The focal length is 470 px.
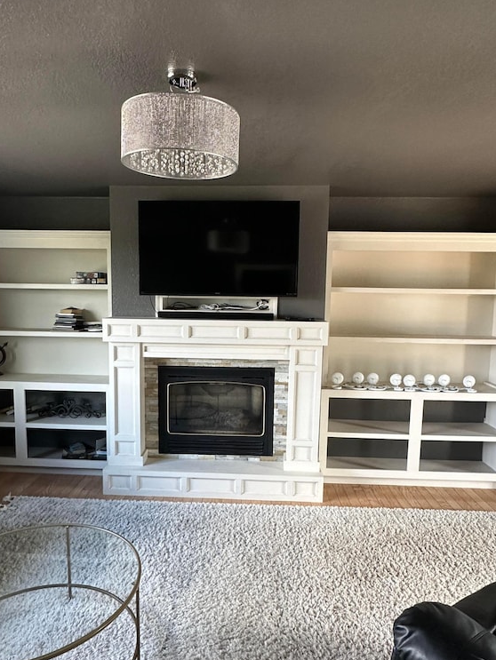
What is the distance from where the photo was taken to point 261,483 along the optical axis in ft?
12.1

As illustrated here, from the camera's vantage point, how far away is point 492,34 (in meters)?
1.52

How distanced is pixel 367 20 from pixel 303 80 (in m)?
0.45

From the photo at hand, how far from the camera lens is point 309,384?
371 cm

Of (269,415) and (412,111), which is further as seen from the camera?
(269,415)

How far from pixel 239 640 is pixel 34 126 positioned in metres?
2.70

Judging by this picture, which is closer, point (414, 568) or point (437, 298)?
point (414, 568)

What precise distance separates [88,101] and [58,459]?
10.2 feet

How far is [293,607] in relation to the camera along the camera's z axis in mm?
2381

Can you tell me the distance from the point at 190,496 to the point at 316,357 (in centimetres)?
149

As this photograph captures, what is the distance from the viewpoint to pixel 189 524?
319cm

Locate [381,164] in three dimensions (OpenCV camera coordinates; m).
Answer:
(0.85, -1.05, 3.08)

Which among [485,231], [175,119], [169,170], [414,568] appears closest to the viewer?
[175,119]

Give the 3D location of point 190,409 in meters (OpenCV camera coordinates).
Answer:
(-0.49, 0.68, 4.01)

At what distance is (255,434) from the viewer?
395 cm

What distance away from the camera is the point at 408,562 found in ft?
9.25

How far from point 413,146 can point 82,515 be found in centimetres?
321

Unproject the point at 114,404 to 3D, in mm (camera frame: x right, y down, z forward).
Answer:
(-1077, 603, 3745)

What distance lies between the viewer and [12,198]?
4.31 metres

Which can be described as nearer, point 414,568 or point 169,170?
point 169,170

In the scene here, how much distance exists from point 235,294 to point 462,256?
210cm

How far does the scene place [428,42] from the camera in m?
1.56

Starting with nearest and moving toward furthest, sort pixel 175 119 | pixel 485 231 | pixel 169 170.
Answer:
pixel 175 119, pixel 169 170, pixel 485 231
